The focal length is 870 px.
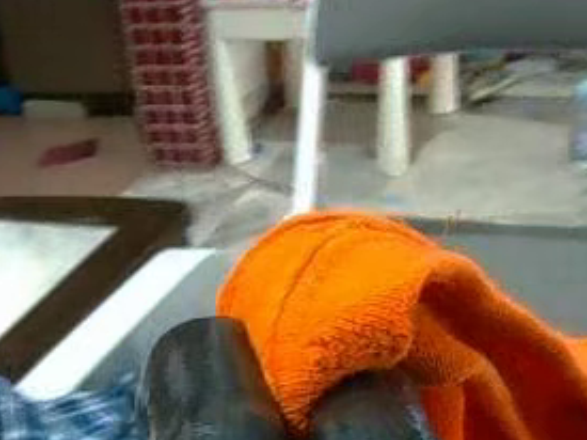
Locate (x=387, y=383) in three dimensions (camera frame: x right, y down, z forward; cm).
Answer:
(0.8, 1.5, 7.8)

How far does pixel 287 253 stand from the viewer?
0.093 meters

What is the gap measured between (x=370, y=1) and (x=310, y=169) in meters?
0.172

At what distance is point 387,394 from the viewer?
0.249 ft

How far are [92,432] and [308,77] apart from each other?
24.93 inches

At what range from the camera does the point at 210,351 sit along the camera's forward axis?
81mm

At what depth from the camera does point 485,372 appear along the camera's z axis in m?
0.101

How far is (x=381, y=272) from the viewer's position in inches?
3.22

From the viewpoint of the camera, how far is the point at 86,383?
0.361 metres

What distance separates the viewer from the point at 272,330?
84 millimetres

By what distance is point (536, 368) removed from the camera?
109mm

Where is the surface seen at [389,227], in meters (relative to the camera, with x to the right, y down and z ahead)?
(0.010, 0.001, 0.094)

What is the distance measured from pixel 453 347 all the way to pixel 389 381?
0.70 inches

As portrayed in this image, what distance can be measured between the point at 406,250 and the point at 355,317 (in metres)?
0.012

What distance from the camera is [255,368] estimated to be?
8.0 centimetres

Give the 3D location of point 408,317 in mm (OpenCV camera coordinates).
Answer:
(10, 9, 79)

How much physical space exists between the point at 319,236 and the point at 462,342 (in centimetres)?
2.0
